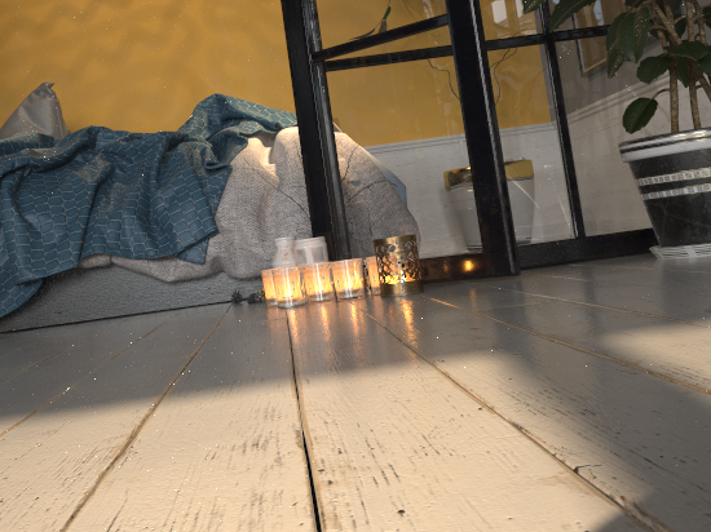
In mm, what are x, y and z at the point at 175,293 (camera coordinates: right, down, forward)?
(-573, 87, 3647)

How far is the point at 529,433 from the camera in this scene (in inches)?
33.5

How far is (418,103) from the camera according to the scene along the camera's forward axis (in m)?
2.91

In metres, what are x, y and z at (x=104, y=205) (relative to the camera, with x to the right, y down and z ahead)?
(-0.79, -0.19, 3.57)

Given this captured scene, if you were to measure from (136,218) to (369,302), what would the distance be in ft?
3.73

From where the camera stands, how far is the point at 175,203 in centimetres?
351

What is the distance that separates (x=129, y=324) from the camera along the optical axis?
122 inches

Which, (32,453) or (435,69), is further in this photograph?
(435,69)

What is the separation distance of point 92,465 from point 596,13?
2.59 meters

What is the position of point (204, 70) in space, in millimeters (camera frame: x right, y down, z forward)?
(-773, -1001, 5777)

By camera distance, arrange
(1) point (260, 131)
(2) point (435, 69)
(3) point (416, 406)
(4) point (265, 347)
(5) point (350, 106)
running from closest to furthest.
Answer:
(3) point (416, 406) < (4) point (265, 347) < (2) point (435, 69) < (5) point (350, 106) < (1) point (260, 131)

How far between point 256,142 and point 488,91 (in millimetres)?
1239

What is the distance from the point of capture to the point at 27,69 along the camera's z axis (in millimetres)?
5714

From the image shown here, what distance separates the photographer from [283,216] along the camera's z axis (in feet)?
11.5

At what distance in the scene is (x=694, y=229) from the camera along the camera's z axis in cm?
274

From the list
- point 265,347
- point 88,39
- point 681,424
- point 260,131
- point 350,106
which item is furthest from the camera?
point 88,39

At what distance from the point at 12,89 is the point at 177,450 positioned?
5106 millimetres

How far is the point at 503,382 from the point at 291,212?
243cm

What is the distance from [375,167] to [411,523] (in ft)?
7.94

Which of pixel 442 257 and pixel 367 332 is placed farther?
pixel 442 257

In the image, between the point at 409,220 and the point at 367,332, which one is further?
the point at 409,220

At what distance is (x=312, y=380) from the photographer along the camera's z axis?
1.34 m

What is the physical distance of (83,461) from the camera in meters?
0.98
